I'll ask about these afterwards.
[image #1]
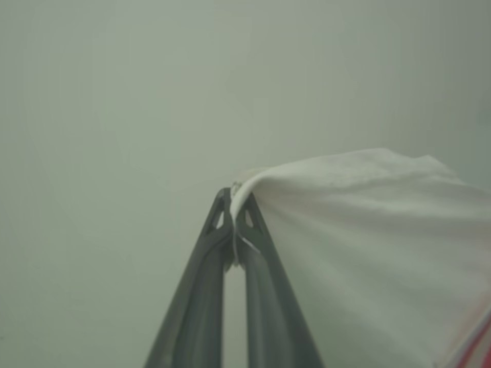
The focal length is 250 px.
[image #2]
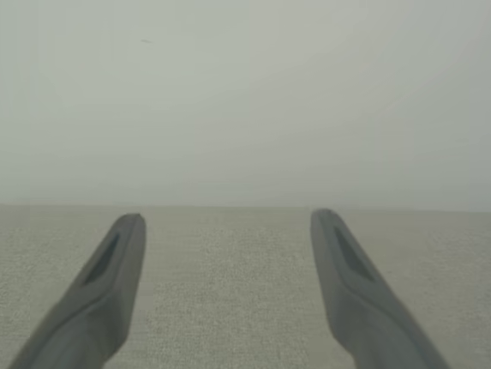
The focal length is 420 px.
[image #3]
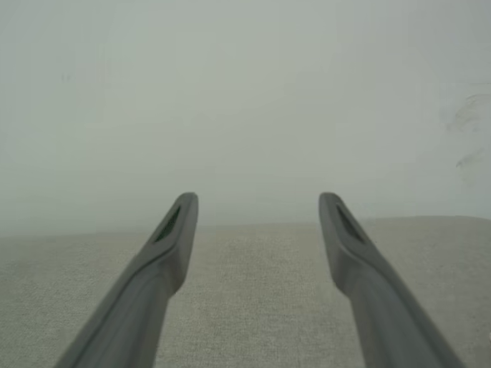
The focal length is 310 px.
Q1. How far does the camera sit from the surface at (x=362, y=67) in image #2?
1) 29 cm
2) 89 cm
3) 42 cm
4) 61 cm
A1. 4)

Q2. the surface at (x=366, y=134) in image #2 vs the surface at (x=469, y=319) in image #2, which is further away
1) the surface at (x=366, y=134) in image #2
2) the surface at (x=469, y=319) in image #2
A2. 1)

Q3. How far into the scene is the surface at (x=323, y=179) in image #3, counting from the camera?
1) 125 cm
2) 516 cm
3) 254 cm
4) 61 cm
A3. 4)

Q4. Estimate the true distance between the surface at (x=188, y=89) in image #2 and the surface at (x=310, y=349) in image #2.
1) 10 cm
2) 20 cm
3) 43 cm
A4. 3)

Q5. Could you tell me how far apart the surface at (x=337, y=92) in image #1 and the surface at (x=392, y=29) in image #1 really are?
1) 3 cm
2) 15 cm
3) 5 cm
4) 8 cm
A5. 2)

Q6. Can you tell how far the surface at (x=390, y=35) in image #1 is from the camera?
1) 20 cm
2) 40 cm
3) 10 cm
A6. 2)

